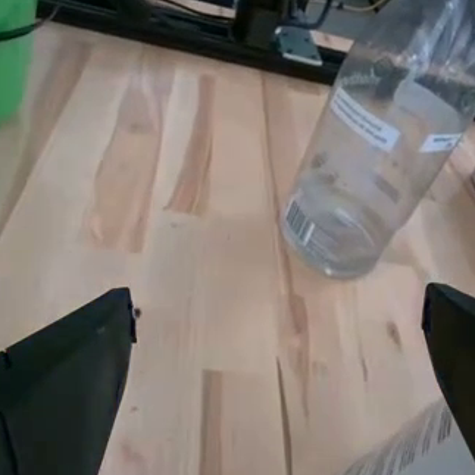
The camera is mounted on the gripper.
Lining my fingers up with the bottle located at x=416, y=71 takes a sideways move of 78 mm right.
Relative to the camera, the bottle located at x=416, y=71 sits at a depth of 248 mm.
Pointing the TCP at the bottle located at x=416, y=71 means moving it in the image up.
